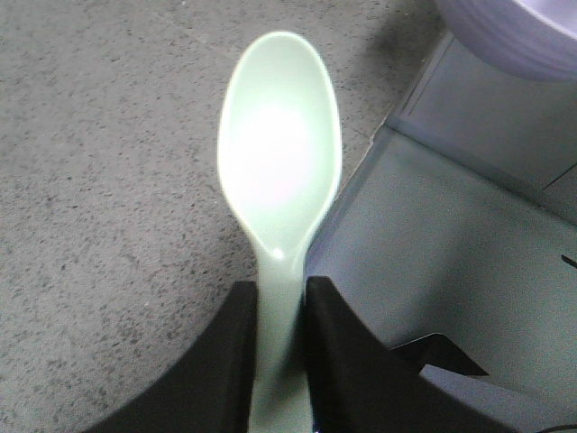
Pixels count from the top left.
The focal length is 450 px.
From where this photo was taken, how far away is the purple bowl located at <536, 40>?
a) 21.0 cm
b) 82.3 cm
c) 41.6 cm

a) 21.0 cm

